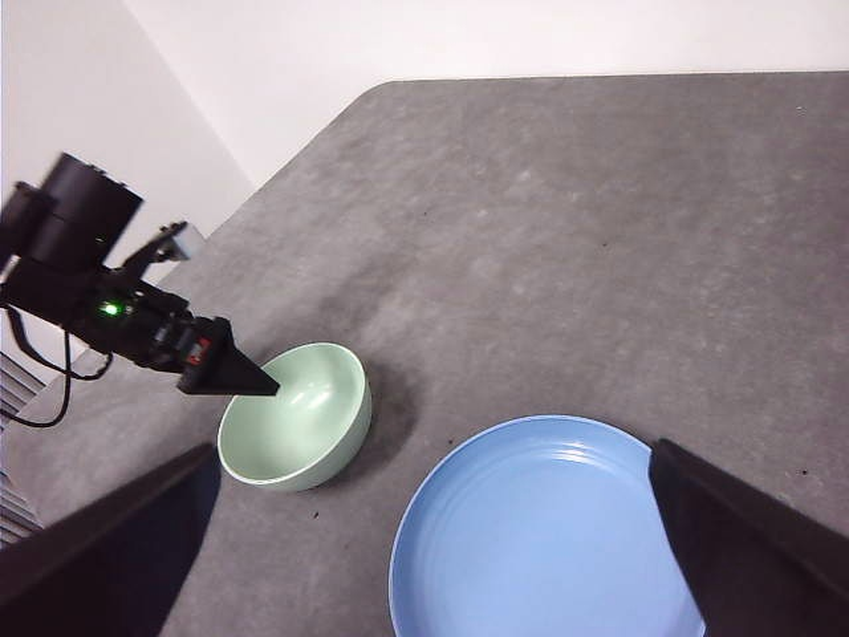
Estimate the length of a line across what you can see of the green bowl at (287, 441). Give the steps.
Physical size ~ 13.4 cm
Edges: (244, 481), (357, 358)
Size in pixels = sqrt((357 - 244)**2 + (481 - 358)**2) = 167 px
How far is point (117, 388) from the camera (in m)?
0.690
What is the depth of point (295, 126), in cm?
124.3
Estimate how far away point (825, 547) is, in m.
0.080
